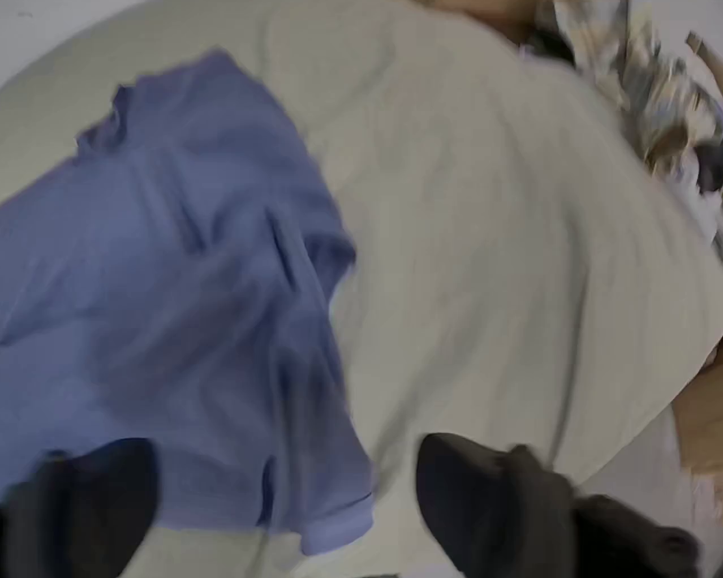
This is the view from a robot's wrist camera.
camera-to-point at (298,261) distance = 22.0 centimeters
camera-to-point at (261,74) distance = 28.7 centimeters
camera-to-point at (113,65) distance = 31.1 centimeters
